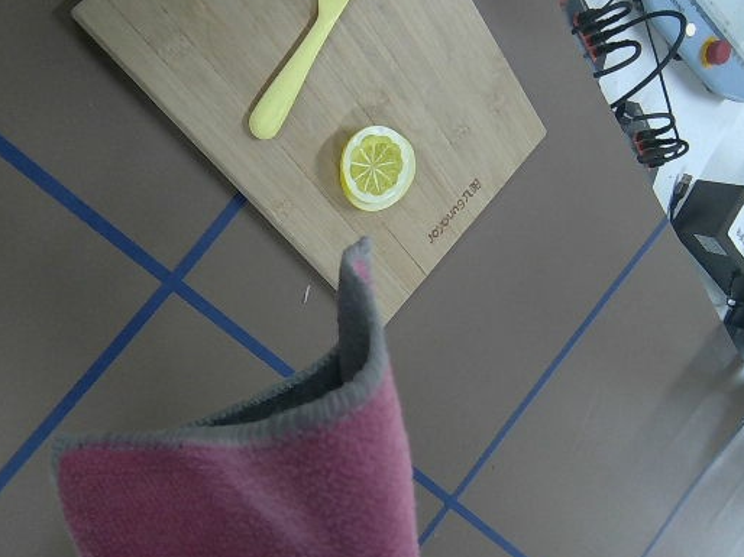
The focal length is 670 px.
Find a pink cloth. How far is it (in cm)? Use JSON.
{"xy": [254, 533], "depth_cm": 16.5}
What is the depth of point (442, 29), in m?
0.527
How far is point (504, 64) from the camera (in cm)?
56.7
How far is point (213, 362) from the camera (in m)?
0.522
